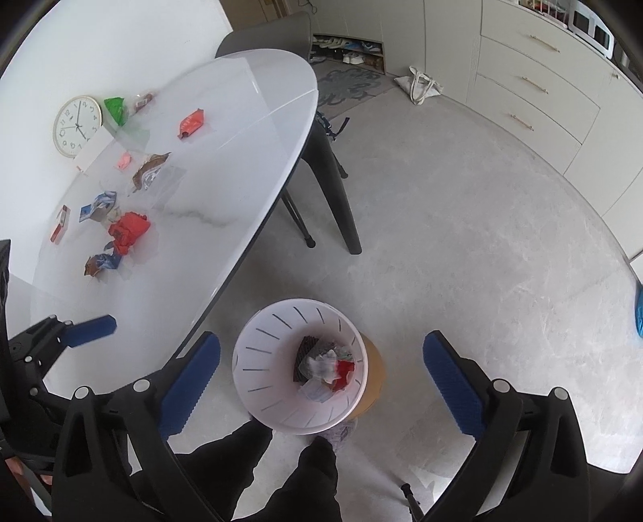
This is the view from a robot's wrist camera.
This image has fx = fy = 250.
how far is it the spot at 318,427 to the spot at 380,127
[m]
1.531 m.
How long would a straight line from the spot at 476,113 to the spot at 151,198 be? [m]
1.910 m.
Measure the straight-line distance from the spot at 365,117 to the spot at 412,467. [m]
1.871 m.
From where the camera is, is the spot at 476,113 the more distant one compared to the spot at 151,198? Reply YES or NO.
YES.
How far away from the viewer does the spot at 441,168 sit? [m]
1.126 m.
